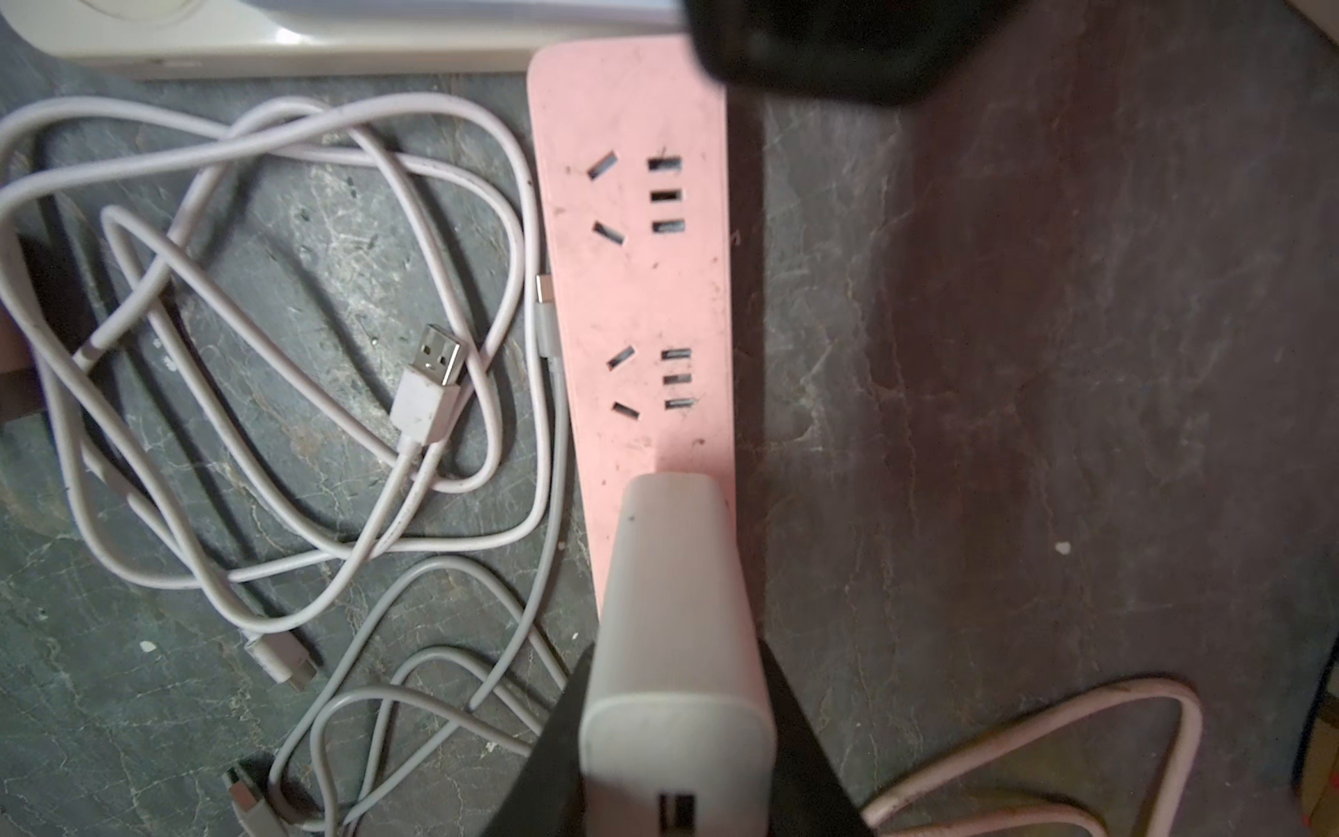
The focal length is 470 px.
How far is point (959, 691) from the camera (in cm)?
21.3
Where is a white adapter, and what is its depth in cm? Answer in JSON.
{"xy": [674, 564], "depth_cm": 8.4}
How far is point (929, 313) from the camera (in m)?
0.16
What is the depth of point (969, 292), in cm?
15.5
